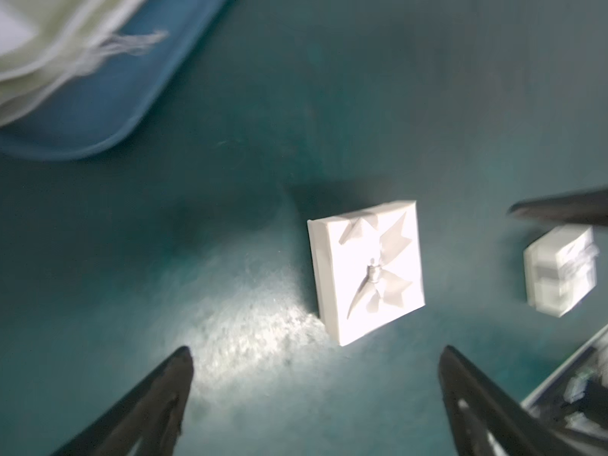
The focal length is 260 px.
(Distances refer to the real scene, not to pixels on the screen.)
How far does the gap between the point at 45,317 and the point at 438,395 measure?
31.1cm

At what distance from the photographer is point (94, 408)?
14.1cm

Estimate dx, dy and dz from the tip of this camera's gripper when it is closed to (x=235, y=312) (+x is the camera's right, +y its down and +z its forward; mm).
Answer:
(-48, 3, 71)

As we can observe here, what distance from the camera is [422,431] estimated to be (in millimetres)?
249

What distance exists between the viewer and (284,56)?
0.553ft

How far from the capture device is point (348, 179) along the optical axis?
7.69 inches

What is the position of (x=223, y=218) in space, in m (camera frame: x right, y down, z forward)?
(-0.049, -0.006, 0.160)

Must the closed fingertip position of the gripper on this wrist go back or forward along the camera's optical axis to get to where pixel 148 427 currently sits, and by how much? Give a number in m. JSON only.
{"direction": "back", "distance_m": 0.021}

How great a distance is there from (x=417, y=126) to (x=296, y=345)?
198 mm

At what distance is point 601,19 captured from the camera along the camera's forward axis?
0.36 m

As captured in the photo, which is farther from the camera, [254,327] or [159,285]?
[254,327]

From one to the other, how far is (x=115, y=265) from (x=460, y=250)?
0.28 meters

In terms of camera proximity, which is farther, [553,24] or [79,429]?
[553,24]

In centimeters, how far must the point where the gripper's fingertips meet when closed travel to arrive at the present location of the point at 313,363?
10.7

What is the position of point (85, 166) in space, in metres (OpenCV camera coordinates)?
(-0.109, -0.029, 0.131)

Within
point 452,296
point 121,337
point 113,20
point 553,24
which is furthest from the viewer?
point 553,24

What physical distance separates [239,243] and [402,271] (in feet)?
0.37

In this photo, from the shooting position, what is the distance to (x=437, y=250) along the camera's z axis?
24.1cm

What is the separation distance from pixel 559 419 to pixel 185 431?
49.1cm

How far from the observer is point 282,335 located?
182 millimetres

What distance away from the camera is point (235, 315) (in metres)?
0.17

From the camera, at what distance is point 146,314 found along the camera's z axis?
14.7 centimetres

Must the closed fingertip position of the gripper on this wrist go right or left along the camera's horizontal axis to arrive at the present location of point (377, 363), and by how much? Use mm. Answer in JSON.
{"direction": "right", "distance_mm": 59}

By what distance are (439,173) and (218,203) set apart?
0.20 metres

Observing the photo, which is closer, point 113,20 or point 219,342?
point 113,20

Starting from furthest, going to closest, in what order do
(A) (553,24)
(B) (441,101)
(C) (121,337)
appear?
(A) (553,24) > (B) (441,101) > (C) (121,337)

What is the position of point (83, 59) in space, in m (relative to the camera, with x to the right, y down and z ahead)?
(-0.100, -0.072, 0.118)
